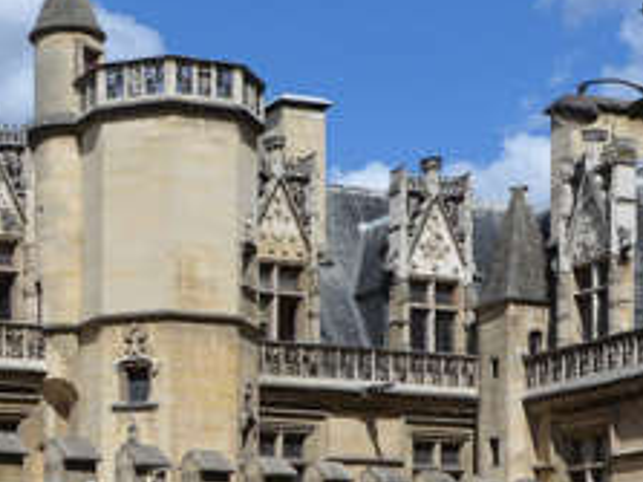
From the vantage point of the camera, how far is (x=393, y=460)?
1425 inches

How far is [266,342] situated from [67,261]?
4140 millimetres

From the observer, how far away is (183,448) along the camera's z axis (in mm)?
30307

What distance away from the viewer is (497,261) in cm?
3648

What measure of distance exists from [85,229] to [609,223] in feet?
28.1

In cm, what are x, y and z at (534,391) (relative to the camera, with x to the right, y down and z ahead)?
(346, 245, 3579)

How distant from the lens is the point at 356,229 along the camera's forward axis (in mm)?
39791

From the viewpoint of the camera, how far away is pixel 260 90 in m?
32.4

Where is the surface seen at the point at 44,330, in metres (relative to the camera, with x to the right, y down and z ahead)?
(-4.20, 1.35, 32.78)

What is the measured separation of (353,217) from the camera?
40.0 m

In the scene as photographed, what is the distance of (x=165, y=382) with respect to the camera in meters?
30.6

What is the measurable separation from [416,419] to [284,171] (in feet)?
15.5

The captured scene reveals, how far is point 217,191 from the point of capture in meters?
31.2

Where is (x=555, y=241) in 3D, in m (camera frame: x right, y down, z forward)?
(3.87, 0.01, 36.74)

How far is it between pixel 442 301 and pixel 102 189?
866cm

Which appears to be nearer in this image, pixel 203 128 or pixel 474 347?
pixel 203 128

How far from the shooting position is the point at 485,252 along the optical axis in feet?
132

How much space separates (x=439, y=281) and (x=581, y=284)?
2.95m

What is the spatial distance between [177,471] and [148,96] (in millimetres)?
7499
